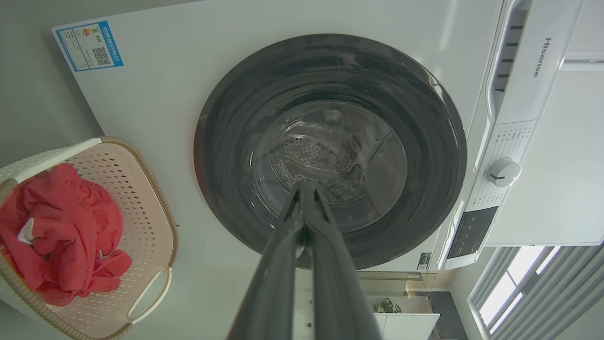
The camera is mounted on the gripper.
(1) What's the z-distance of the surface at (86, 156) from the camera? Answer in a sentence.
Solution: The depth is 15.0 inches.
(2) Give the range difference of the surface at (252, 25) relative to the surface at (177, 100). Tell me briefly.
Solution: -2.6 inches.
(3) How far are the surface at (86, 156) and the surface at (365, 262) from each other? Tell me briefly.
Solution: About 23.2 inches.
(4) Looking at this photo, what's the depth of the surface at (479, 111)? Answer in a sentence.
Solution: I'd estimate 14.9 inches.
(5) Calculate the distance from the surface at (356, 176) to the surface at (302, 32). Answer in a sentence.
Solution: That's roughly 11.1 inches.
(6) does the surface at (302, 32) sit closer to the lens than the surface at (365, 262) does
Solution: Yes
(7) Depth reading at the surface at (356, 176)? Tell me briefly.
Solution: Roughly 19.1 inches from the viewpoint.
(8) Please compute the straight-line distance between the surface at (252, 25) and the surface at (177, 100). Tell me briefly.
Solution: ~7.3 inches
